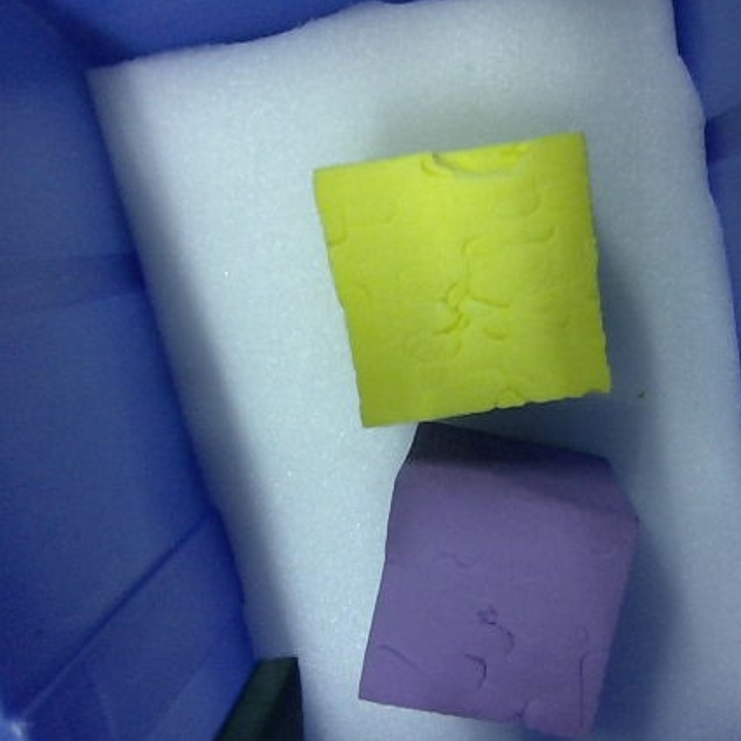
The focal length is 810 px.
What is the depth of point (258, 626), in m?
0.262
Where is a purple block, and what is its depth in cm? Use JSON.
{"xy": [499, 600], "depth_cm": 19.7}
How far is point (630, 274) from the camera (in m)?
0.240
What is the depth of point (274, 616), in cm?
26.1
